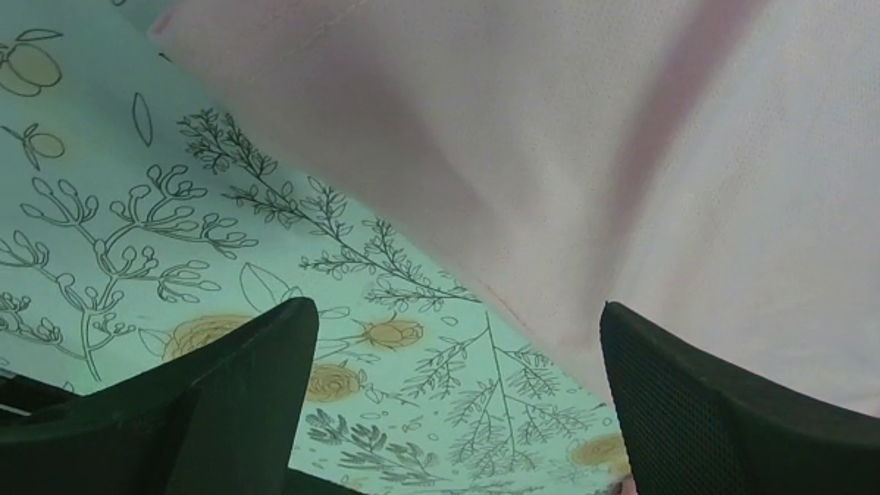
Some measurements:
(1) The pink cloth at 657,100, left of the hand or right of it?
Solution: Going by the photo, right.
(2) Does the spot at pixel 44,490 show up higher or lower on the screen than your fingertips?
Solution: In the picture, the spot at pixel 44,490 appears lower than the fingertips.
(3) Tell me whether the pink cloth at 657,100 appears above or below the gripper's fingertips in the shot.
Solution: In the shot, the pink cloth at 657,100 is above the gripper's fingertips.
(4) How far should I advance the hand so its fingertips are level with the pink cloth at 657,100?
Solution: Approximately 0.042 m.
